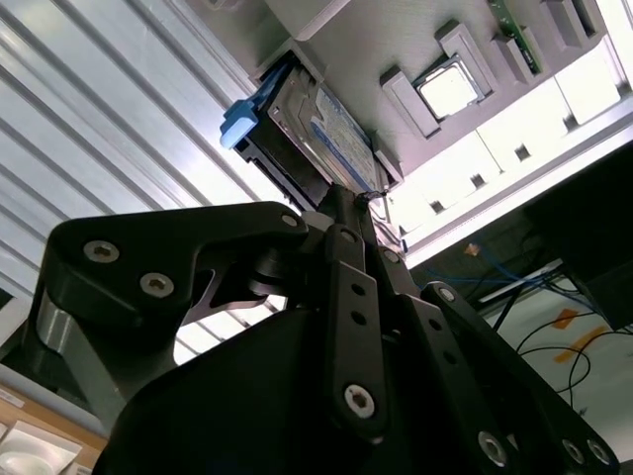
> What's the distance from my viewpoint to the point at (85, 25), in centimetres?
28.0 centimetres
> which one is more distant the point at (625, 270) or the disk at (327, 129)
the point at (625, 270)
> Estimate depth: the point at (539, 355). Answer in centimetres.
143.4 centimetres
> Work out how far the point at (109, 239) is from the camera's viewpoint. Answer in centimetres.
7.9 centimetres
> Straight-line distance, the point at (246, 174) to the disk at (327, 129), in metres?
0.142 metres
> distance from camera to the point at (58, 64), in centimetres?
29.5 centimetres
